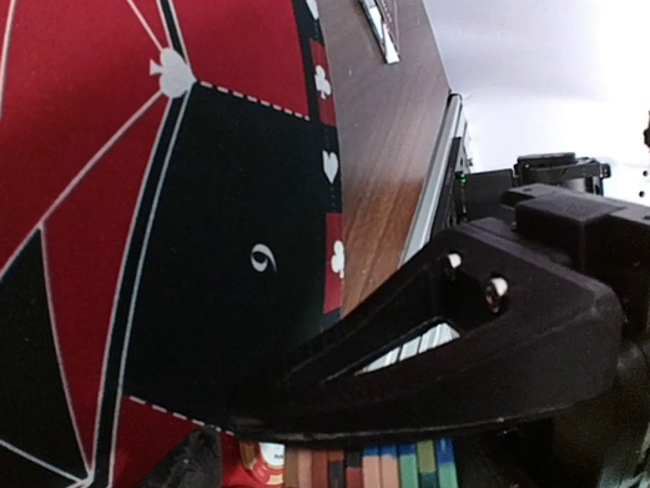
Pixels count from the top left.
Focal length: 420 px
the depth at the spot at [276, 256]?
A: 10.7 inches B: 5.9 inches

B

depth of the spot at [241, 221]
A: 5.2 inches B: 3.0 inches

A

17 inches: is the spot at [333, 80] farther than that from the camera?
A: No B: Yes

A

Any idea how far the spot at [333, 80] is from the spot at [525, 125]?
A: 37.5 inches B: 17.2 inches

B

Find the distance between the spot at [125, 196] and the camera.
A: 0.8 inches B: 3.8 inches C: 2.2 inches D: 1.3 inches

B

